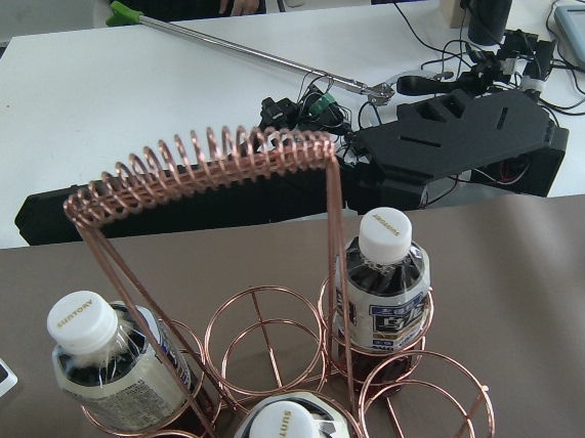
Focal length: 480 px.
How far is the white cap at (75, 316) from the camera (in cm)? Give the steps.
Physical size ≈ 3.4 cm
Endpoints: (59, 300), (104, 344)
Apparent size = √((104 - 59)² + (344 - 300)²) = 63 px
Depth = focal length × physical size / apparent size = 480 × 3.4 / 63 = 25.9 cm
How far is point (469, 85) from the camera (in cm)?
80.6
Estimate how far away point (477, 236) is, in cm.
53.7
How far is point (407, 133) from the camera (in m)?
0.62
